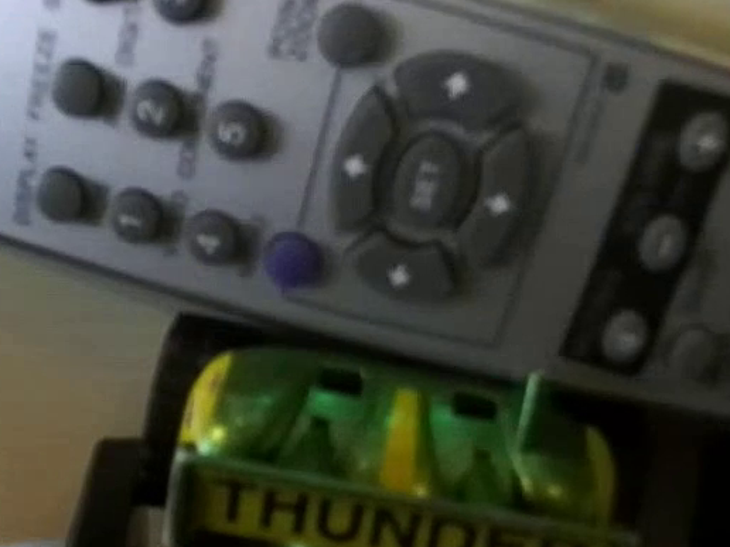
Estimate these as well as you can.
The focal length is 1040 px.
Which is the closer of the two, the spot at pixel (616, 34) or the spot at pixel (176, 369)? The spot at pixel (616, 34) is closer.
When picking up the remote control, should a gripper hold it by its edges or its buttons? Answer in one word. Edges
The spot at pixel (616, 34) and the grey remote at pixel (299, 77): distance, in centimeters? The distance is about 3.5 cm.
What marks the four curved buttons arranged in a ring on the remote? Each one has a small pale symbol on it.
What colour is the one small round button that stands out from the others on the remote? Purple-blue
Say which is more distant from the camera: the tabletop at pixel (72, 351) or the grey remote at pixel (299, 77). That would be the tabletop.
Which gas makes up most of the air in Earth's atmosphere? Nitrogen
